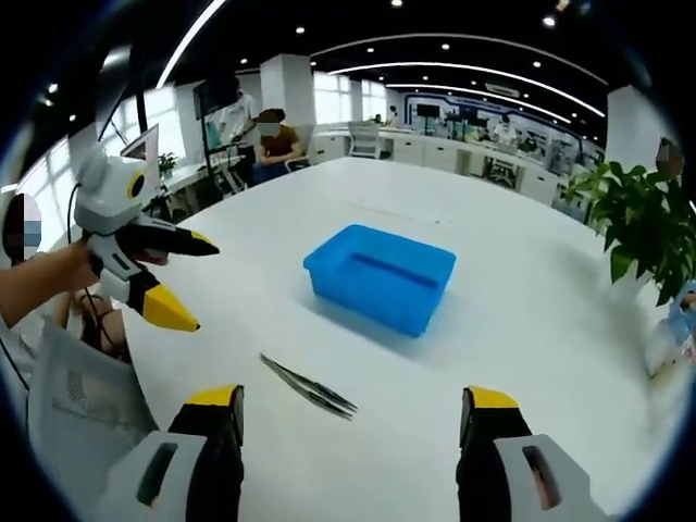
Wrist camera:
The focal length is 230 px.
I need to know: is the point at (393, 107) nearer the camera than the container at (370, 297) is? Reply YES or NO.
NO
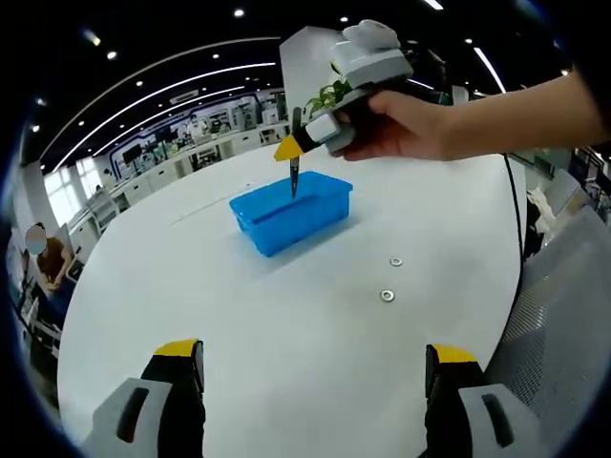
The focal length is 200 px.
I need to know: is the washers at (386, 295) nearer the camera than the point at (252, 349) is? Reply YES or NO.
NO
